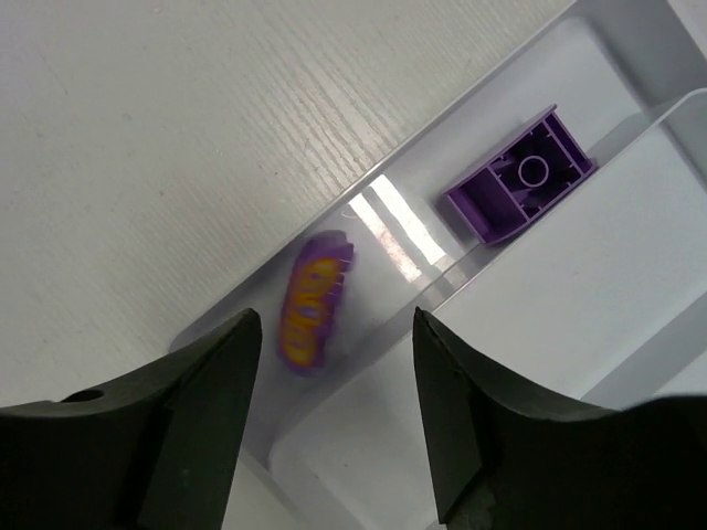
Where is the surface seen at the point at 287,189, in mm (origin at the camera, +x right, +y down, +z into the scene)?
(-34, -42, 220)

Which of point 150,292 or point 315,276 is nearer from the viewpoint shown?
point 315,276

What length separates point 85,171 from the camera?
214 mm

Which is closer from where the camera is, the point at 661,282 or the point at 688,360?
the point at 688,360

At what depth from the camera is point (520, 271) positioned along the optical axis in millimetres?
225

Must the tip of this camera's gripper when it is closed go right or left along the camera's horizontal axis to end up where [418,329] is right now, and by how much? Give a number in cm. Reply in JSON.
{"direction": "right", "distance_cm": 2.6}

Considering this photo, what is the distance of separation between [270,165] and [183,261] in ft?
0.216

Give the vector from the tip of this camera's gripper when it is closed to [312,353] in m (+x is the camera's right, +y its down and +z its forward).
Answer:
(-0.012, 0.020, 0.045)

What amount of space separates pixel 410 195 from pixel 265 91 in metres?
0.090

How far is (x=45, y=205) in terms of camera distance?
0.215 meters

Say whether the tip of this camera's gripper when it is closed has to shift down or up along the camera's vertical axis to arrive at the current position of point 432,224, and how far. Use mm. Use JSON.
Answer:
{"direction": "up", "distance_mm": 41}

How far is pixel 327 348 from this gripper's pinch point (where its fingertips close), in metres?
0.079

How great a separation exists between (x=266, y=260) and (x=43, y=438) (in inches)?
7.00

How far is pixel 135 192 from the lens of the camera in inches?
8.52

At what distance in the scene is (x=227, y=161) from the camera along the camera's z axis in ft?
0.713

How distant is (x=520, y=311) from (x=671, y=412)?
0.203 m

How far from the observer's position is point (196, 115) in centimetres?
21.5

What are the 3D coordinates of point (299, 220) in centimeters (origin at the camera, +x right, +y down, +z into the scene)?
(-2.8, -2.6, 22.2)

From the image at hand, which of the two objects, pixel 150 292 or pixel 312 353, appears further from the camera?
pixel 150 292

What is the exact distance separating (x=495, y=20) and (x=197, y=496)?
0.790 ft

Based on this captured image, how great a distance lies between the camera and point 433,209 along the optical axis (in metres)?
0.222

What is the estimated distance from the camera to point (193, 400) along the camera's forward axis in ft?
0.289

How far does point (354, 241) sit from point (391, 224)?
0.021m

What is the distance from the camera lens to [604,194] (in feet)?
0.735

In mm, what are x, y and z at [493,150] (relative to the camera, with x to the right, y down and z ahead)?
(70, -60, 216)
